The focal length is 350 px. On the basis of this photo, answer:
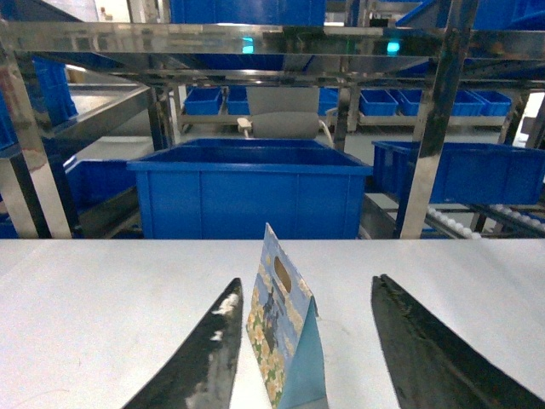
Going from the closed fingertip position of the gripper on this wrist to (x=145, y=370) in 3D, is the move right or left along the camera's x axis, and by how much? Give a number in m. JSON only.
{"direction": "left", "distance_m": 0.163}

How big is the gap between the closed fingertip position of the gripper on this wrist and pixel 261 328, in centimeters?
31.5

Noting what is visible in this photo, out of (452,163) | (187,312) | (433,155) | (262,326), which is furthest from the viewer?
(452,163)

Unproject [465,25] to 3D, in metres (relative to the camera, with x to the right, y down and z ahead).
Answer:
(0.255, -0.258, 0.469)

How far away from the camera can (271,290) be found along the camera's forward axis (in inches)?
14.50

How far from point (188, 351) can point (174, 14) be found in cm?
81.9

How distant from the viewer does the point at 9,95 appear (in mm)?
513

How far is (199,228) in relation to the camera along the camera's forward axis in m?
0.684

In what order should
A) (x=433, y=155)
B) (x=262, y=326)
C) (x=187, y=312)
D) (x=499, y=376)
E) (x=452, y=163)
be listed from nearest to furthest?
1. (x=499, y=376)
2. (x=262, y=326)
3. (x=187, y=312)
4. (x=433, y=155)
5. (x=452, y=163)

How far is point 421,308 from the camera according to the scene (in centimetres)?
8.2

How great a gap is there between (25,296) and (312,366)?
1.423ft

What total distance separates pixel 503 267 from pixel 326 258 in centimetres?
29.5

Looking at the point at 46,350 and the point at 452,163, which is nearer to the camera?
the point at 46,350

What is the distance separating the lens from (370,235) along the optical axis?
0.879 metres

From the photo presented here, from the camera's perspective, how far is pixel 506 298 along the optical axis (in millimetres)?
503

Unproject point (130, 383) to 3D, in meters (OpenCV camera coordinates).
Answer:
(-0.165, 0.188, 0.372)

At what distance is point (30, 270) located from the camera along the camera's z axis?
0.541 m

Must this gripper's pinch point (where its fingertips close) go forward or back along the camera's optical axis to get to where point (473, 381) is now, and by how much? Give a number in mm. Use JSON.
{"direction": "back", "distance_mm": 37}

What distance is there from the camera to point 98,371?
0.385 m

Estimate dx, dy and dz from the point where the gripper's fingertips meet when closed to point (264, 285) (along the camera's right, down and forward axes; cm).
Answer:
(-2.7, 6.0, 28.6)

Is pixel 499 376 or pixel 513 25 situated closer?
pixel 499 376

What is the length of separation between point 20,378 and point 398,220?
1.956 feet

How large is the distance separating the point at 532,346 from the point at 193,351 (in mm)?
509

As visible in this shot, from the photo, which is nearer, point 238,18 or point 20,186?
point 20,186

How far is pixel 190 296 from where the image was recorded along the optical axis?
0.500m

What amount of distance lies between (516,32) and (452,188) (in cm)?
64.0

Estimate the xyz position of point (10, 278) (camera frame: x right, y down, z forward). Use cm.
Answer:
(-41.8, 10.3, 52.5)
